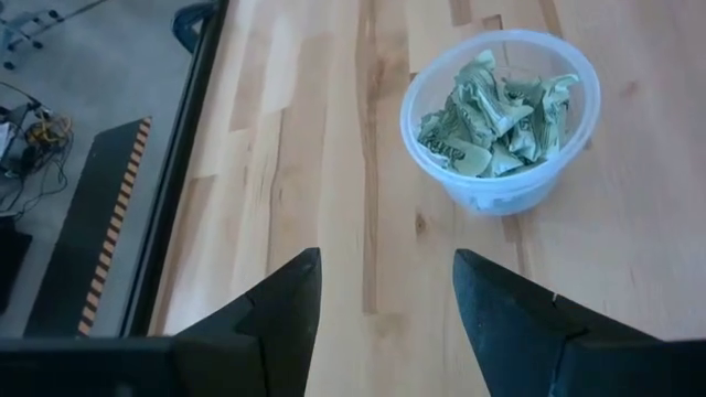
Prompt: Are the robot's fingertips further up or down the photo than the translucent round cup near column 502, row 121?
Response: The robot's fingertips are further down in the photo.

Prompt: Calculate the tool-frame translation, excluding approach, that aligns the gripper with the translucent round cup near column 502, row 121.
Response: Move 7.0 centimeters right and 3.0 centimeters up.

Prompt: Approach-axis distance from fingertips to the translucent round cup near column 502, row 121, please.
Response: 10.4 centimeters from the fingertips.

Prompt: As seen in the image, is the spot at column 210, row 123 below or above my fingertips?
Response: The spot at column 210, row 123 appears above the fingertips in the image.

